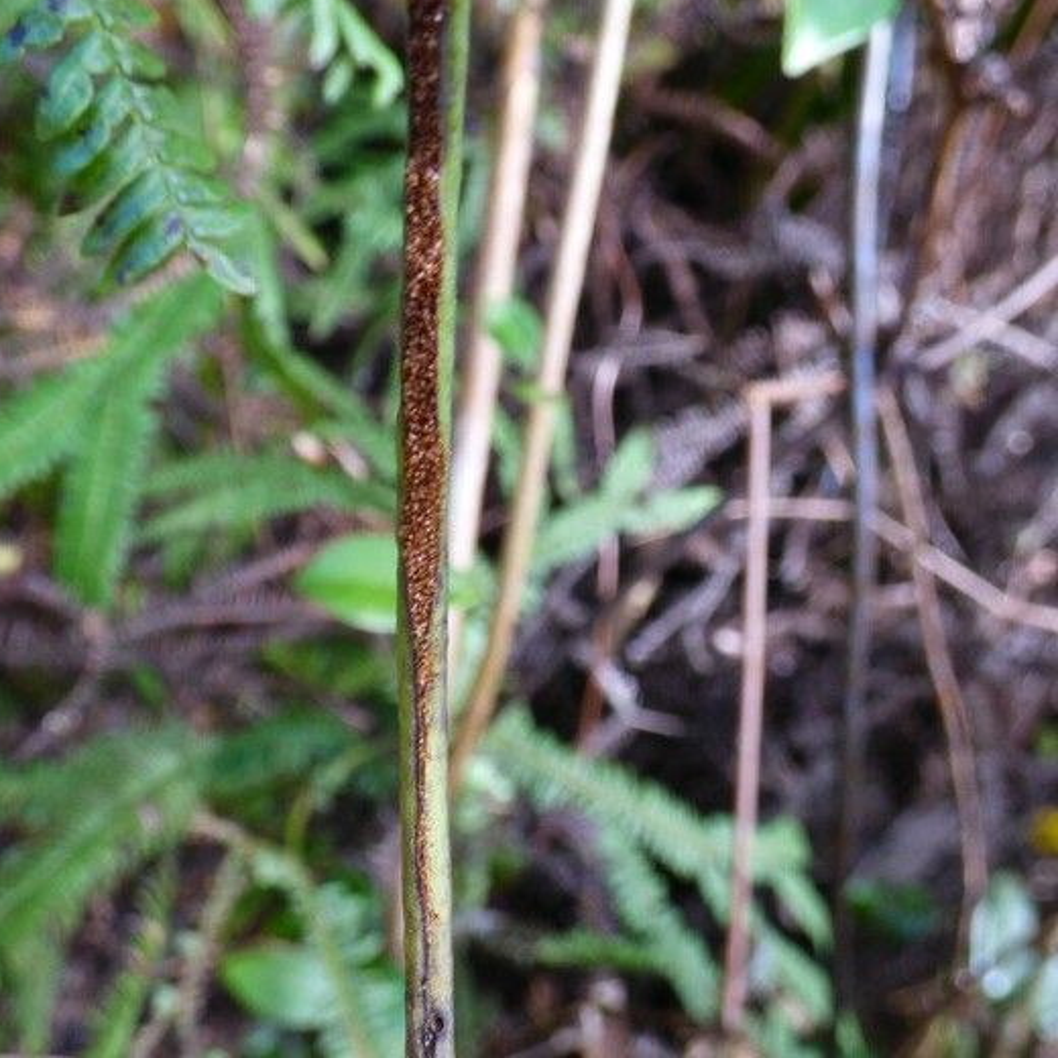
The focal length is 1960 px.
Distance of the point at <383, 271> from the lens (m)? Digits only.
0.626

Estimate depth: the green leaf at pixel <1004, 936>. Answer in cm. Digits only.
59.6

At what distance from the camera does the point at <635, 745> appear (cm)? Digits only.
60.4

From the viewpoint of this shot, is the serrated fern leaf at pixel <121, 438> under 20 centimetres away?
No

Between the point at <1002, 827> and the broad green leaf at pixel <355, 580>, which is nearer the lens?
broad green leaf at pixel <355, 580>

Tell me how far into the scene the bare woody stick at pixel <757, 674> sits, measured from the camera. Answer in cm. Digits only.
51.1

